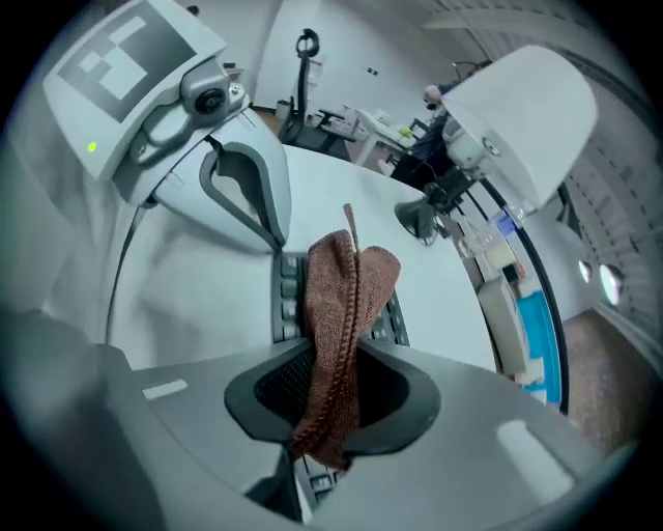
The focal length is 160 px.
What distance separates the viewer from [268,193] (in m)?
0.110

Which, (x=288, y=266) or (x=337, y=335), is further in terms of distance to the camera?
(x=288, y=266)

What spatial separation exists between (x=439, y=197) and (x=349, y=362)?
0.951 ft

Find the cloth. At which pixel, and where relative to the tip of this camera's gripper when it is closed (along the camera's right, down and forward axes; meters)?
[347, 301], offset (0.017, -0.027, -0.003)

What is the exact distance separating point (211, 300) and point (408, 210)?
1.074 ft

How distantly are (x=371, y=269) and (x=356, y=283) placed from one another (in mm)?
18

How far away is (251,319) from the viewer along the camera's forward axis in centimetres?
12.0

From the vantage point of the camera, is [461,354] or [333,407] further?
[461,354]

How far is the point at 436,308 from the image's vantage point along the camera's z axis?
0.211m

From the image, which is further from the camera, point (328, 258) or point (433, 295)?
point (433, 295)

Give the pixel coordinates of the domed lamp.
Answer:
[518,104]

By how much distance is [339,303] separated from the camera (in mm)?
105

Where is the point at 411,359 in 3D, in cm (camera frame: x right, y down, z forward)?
(3.9, 4.8, 6.5)

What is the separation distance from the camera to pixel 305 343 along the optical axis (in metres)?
0.097

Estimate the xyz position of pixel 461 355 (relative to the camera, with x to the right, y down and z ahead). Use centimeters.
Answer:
(20.7, 15.0, 18.8)

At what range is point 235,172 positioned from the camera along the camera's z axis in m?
0.112

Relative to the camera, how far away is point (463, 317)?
0.752 ft

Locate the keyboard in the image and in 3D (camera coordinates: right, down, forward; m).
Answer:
[290, 301], at (-0.035, 0.032, 0.124)

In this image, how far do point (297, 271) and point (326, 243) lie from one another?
38 mm

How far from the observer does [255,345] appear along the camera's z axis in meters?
0.112
